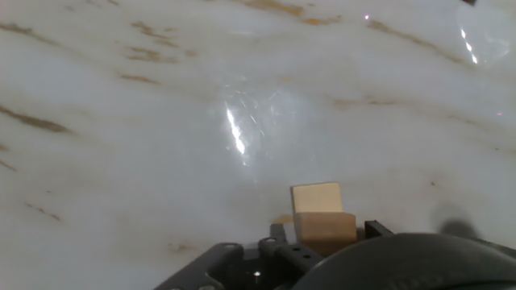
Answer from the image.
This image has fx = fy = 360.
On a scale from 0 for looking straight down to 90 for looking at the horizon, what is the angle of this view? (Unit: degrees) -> 6
